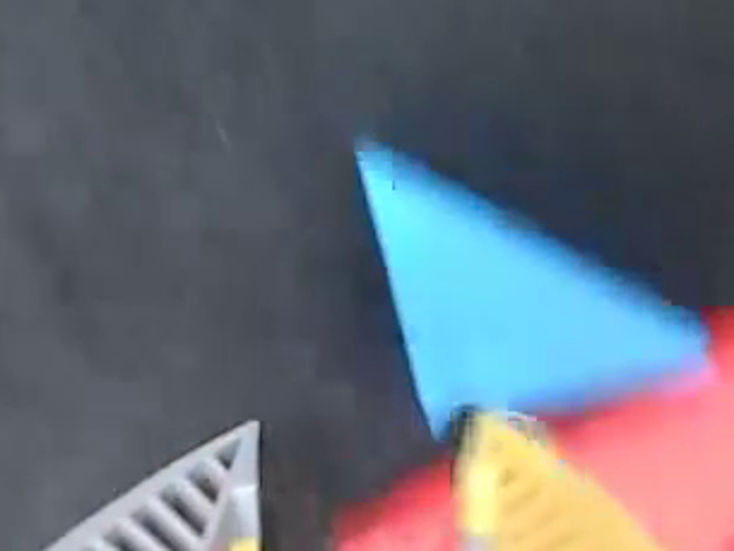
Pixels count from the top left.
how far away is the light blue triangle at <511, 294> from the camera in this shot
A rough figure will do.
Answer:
119 millimetres
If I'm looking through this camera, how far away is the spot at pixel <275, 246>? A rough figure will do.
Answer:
122 millimetres
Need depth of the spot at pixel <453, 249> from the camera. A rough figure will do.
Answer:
117 millimetres
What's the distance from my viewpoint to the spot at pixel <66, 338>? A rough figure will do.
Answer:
126 millimetres
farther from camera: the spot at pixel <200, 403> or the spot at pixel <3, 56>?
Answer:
The spot at pixel <200, 403>
